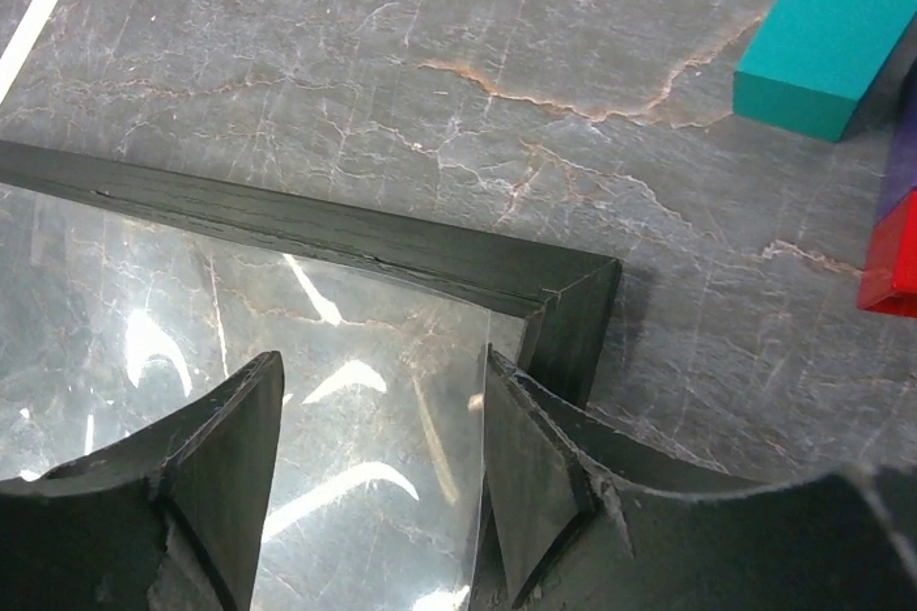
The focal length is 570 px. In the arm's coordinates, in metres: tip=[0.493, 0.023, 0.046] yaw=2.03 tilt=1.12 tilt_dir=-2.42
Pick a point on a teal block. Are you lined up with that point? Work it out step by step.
Teal block: pixel (836, 25)
Where the gripper would land, going straight down: (435, 367)
Offset right in the picture ≈ 0.106 m
Offset up in the picture ≈ 0.068 m
Picture right, in the arm's axes = (cos(yaw), sin(yaw)) = (cos(2.03), sin(2.03)) = (-0.443, 0.896)
Picture up, in the arm's axes = (-sin(yaw), cos(yaw)) = (-0.896, -0.443)
Move = offset right × picture right + offset up × picture up = 0.106 × (-0.443, 0.896) + 0.068 × (-0.896, -0.443) = (-0.108, 0.065) m
Goal = tip + move = (0.493, 0.023) + (-0.108, 0.065) = (0.385, 0.088) m
Distance to move = √((-0.108)² + 0.065²) = 0.126 m
Lined up (within 0.02 m)? 0.126 ≥ 0.02, so no
